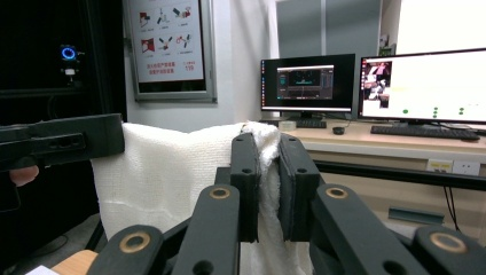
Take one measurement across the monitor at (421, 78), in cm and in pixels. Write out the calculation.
Real size ≈ 37.4 cm
Edges: (421, 53), (422, 124)
Size in the image = √((422 - 421)² + (124 - 53)²) = 71 px
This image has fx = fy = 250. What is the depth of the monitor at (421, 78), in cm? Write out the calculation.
Distance from the camera = focal length × real size / size in the image = 250 × 37.4 / 71 = 131.7 cm
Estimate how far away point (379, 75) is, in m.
1.402
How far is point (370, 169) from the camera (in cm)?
89.4
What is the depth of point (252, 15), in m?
1.589
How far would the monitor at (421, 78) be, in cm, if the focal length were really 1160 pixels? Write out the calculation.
Distance from the camera = focal length × real size / size in the image = 1160 × 37.4 / 71 = 611.0 cm
